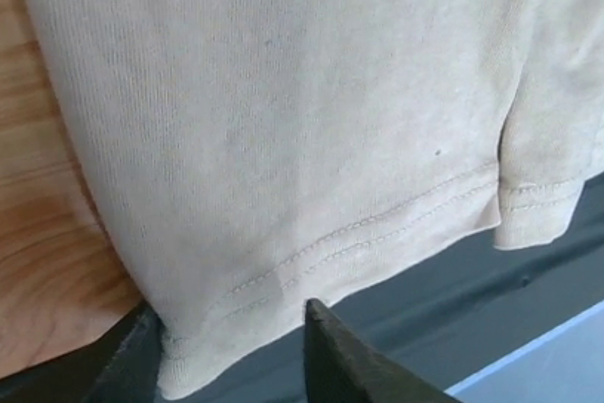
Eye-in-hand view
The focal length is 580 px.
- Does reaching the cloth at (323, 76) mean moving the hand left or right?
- right
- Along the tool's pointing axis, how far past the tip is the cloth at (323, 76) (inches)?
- approximately 1.2 in
